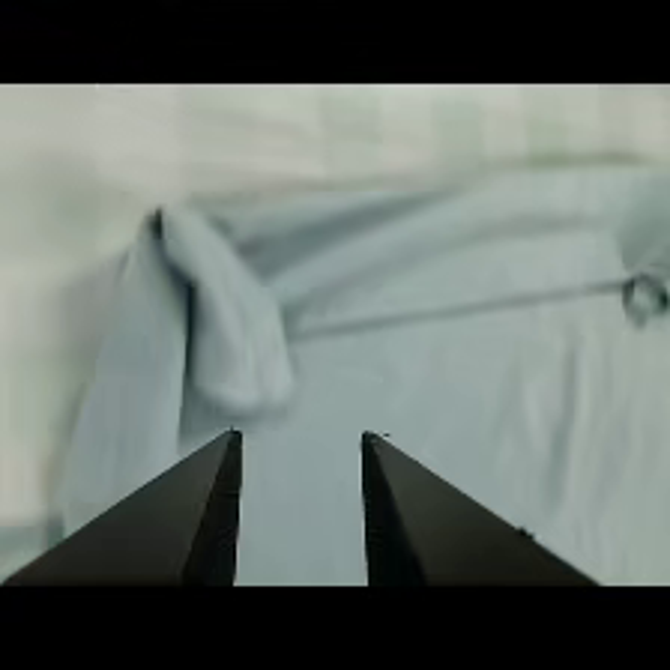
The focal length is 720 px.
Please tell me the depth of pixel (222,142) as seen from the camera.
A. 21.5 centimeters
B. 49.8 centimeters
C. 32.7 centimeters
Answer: C
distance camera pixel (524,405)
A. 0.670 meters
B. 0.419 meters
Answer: B
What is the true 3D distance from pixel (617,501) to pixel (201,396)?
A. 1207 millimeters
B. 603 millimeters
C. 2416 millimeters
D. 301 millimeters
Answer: D
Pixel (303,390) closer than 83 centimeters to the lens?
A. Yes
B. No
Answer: A
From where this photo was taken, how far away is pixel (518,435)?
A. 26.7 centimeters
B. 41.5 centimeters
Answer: B
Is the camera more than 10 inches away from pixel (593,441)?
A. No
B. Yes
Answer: B
